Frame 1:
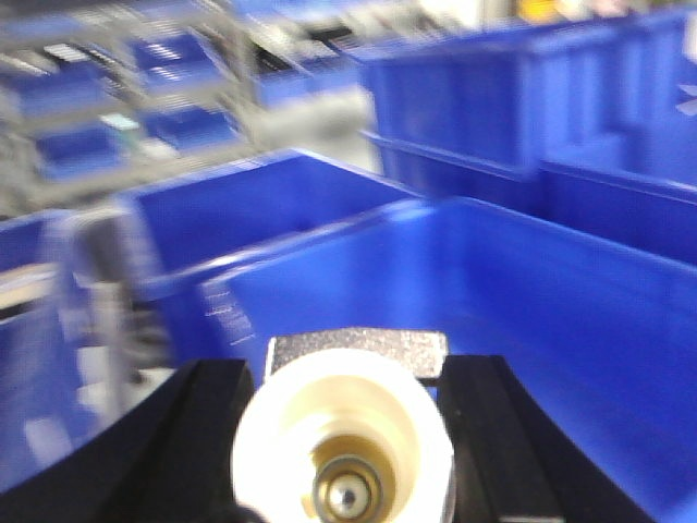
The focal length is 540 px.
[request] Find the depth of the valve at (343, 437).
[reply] 10.9 centimeters
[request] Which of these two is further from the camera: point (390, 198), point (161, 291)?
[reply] point (390, 198)
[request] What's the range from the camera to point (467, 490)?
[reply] 8.0 centimeters
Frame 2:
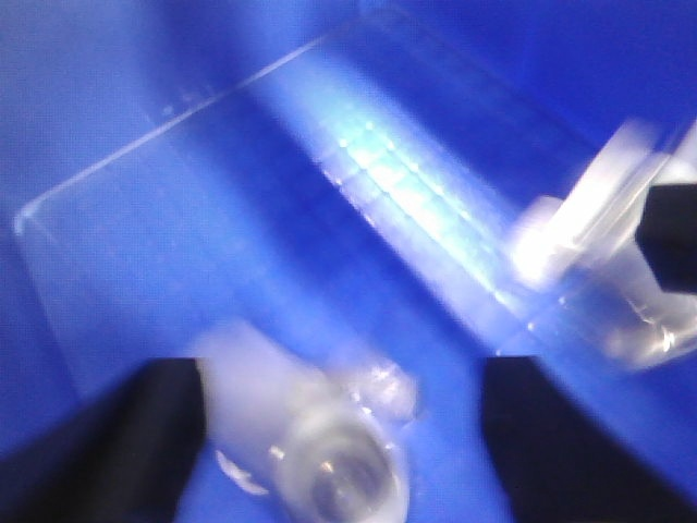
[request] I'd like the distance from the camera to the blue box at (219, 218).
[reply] 34.4 centimeters
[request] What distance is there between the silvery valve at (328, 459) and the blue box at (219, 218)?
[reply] 16.3 centimeters
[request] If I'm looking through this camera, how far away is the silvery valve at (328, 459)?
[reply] 25.4 centimeters
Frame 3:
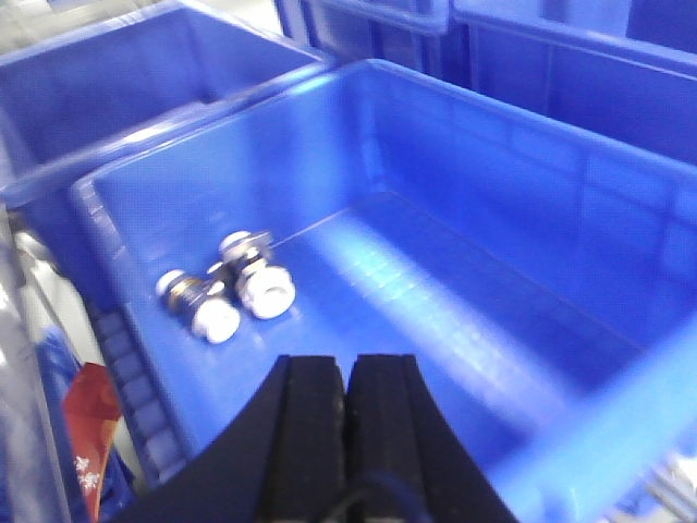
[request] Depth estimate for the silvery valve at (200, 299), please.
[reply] 46.9 centimeters
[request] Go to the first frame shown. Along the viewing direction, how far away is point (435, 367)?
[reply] 11.0 centimeters
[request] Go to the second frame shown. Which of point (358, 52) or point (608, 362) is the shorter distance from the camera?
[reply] point (608, 362)
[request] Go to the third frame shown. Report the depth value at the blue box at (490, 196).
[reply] 47.4 centimeters
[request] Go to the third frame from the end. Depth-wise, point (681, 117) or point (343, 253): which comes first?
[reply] point (343, 253)
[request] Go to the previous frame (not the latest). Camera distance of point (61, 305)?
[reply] 30.4 centimeters
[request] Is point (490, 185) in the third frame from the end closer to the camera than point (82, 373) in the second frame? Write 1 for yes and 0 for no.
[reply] 0
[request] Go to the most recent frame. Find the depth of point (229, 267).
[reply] 49.8 centimeters
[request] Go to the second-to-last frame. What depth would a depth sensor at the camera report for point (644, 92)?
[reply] 27.8 centimeters
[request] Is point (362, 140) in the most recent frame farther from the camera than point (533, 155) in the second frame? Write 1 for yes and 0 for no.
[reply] 1
